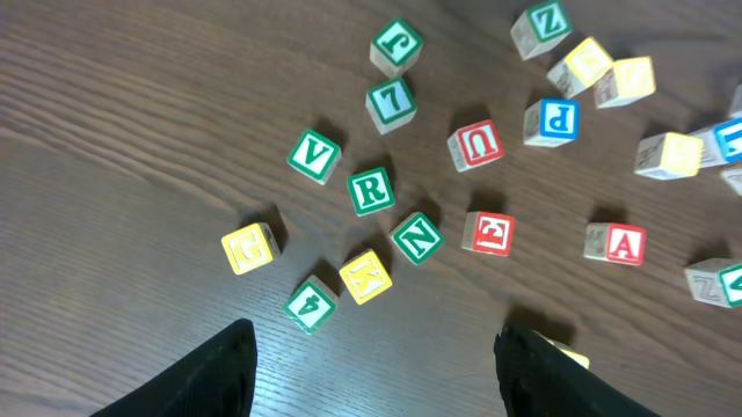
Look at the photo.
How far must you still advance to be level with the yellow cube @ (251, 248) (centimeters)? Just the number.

16.5

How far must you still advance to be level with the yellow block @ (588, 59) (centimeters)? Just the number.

24.5

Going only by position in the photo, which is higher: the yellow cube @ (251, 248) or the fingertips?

the yellow cube @ (251, 248)

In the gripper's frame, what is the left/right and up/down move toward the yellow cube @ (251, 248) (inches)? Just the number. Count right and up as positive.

[-3.5, -3.0]

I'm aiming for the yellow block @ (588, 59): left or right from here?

right

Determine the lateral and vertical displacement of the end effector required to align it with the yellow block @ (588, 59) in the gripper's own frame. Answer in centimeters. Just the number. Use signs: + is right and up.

[16.9, 4.8]

